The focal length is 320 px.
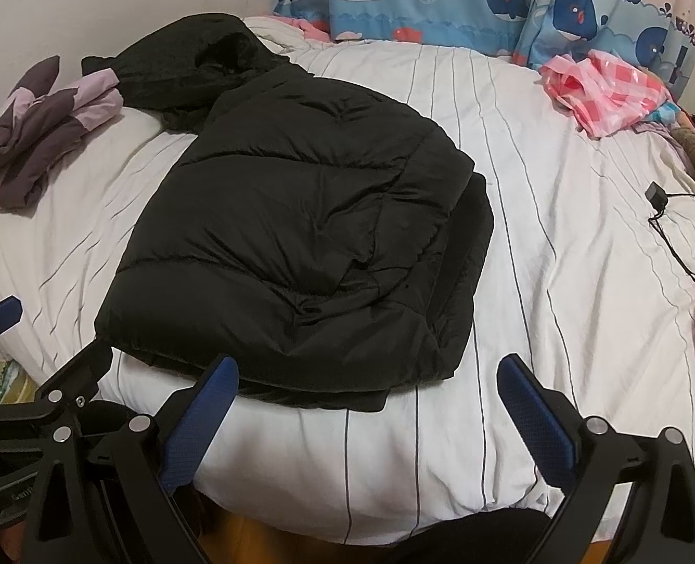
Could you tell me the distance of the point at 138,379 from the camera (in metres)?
0.249

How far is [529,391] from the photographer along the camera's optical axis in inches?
3.28

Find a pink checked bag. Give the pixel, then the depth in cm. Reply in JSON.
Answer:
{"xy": [607, 90], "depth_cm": 55.0}

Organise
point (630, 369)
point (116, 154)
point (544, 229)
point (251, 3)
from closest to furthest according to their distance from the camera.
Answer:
point (630, 369), point (544, 229), point (116, 154), point (251, 3)

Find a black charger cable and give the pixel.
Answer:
[656, 197]

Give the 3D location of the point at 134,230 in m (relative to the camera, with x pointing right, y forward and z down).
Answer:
(-0.182, 0.227, -0.042)

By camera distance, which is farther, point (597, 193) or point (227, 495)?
point (597, 193)

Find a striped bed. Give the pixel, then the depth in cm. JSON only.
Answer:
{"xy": [550, 251], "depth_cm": 31.5}

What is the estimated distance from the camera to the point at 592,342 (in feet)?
0.763

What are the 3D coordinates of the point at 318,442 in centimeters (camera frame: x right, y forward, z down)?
(-2.4, 22.4, 12.3)

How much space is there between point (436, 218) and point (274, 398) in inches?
7.47

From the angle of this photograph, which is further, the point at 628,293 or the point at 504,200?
the point at 504,200

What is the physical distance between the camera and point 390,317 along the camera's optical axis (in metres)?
0.204

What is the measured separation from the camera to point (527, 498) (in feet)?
0.587

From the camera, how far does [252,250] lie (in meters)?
0.191

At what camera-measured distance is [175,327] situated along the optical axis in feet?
0.564

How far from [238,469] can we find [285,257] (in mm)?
176

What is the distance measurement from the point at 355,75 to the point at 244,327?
0.739 meters

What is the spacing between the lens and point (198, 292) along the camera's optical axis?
0.578 ft

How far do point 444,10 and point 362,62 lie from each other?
1.264 ft
